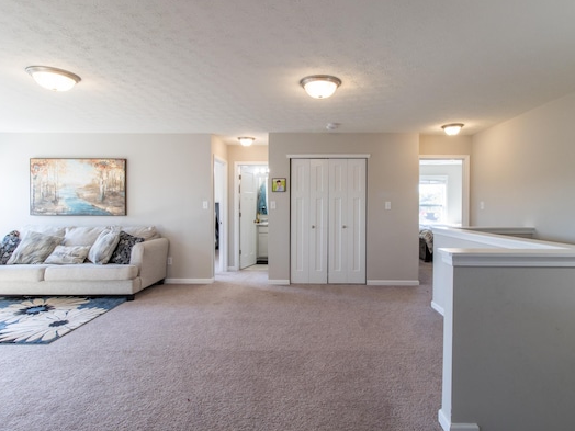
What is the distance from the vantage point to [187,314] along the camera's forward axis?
134 inches

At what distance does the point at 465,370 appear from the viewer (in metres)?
1.55

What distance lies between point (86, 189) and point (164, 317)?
107 inches

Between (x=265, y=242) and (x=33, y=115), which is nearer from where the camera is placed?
(x=33, y=115)

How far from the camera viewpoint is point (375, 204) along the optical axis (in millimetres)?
4496

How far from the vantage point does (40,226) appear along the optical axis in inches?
183

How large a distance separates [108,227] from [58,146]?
151 centimetres

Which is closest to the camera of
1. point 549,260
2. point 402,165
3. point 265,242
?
point 549,260

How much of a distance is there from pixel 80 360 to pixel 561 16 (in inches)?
158

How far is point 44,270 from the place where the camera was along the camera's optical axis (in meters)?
3.94

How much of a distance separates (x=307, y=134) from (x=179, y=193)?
2187mm

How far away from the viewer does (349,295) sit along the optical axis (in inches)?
158

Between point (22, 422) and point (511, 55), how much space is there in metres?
3.91

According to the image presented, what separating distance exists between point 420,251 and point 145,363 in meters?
6.07

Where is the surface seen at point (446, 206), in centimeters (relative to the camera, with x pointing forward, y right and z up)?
(813, 448, 25)

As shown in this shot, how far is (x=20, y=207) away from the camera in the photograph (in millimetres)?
4825

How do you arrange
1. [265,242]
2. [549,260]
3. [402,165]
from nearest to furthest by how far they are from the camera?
[549,260], [402,165], [265,242]

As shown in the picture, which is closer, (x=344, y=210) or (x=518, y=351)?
(x=518, y=351)

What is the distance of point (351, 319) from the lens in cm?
317

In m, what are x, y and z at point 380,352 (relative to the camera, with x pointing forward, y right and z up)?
(2.45, 0.78, -1.14)

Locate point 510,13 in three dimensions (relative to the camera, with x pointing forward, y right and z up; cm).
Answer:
(161, 127, 115)

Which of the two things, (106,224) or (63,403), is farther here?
(106,224)

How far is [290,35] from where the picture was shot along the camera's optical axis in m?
1.92
